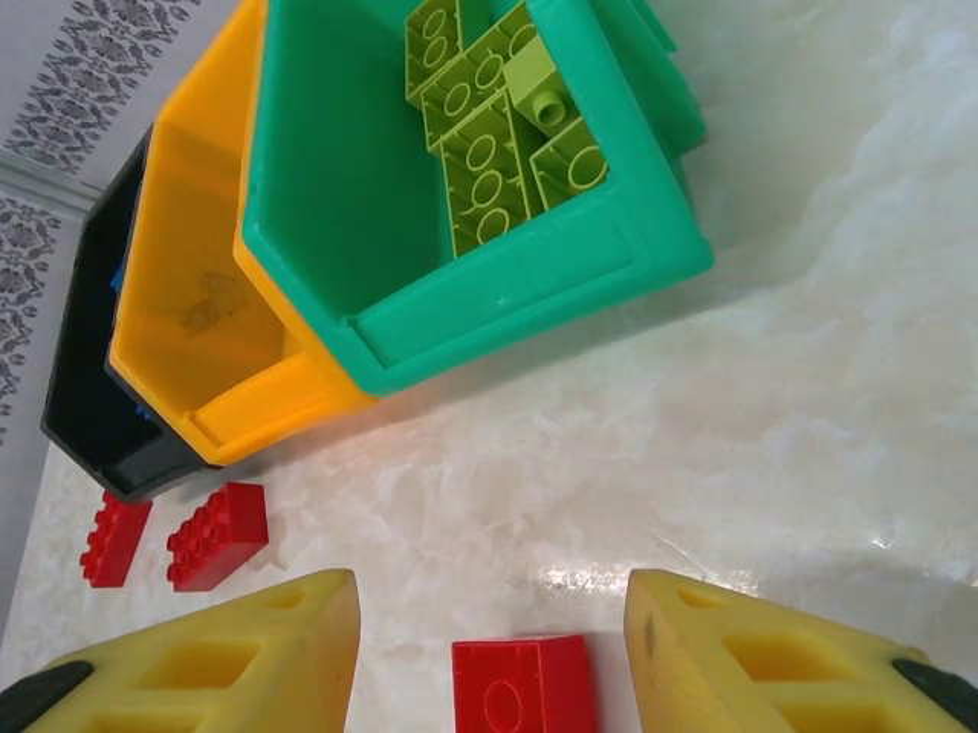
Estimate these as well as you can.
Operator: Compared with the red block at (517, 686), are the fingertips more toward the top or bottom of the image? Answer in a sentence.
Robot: The fingertips are closer to the top edge than the red block at (517, 686).
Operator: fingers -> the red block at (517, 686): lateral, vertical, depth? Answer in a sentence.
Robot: It needs 0.6 cm to the right, 6.3 cm down and 3.2 cm forward.
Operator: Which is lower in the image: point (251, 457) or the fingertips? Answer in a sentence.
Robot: In the image, the fingertips appear lower than point (251, 457).
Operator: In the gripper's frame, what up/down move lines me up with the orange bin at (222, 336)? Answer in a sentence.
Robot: The TCP, moving up or down in the gripper's frame to center on the orange bin at (222, 336), needs to go 3.9 cm down.
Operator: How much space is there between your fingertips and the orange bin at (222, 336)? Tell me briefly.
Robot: 24.4 cm away.
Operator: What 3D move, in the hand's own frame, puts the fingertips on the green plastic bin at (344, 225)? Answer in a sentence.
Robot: The fingertips will meet the green plastic bin at (344, 225) after a gripper-frame move of 5.0 cm to the left, 2.9 cm up and 13.9 cm forward.
